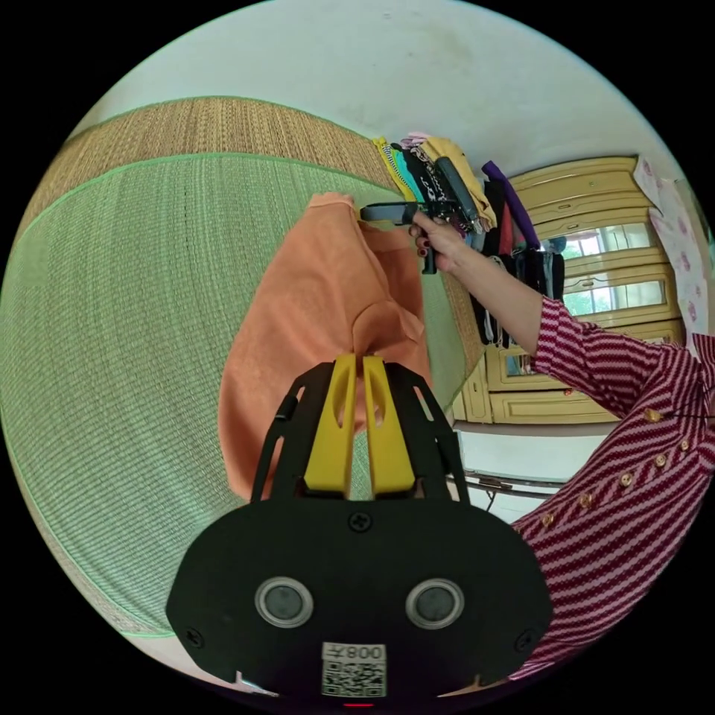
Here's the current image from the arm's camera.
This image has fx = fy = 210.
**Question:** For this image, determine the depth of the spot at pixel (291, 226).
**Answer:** 10.3in

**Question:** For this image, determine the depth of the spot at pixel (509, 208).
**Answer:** 23.8in

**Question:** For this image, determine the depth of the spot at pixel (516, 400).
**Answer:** 46.1in

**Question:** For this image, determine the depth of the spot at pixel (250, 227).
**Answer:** 8.7in

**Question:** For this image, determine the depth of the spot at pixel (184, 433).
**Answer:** 6.5in

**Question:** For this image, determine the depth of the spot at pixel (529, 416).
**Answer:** 45.5in

